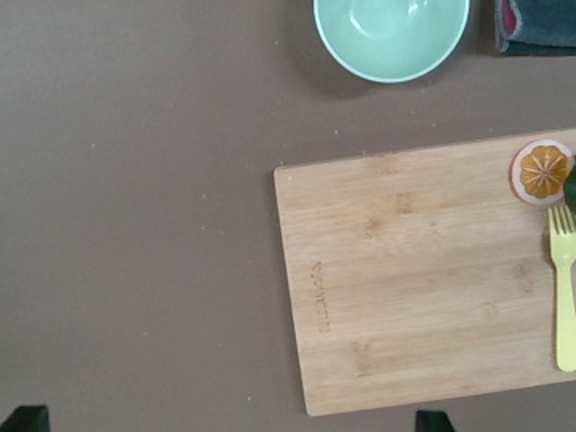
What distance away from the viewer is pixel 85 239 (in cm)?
56.0

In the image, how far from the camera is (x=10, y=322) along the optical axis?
0.575 m

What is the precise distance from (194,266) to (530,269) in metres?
0.305

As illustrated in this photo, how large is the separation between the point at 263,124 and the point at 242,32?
0.262 feet

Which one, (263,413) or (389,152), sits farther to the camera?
(263,413)

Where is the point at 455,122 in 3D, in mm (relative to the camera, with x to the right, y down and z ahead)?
(147, -83, 547)

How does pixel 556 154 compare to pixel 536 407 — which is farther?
pixel 536 407

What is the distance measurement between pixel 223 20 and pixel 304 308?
0.865 feet

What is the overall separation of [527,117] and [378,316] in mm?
221

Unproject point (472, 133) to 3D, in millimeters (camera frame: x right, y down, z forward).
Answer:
(164, -73, 549)

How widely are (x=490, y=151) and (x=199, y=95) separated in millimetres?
258

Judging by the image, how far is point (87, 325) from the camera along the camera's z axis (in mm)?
578

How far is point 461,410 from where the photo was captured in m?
0.606

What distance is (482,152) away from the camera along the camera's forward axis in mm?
540

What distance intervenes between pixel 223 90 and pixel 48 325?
27.3cm

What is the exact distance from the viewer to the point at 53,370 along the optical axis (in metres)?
0.587

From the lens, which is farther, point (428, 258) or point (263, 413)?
point (263, 413)

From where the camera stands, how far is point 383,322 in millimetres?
571

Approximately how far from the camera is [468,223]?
21.75 inches

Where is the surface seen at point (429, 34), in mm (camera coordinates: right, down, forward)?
(115, -148, 500)

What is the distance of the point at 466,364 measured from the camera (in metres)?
0.582
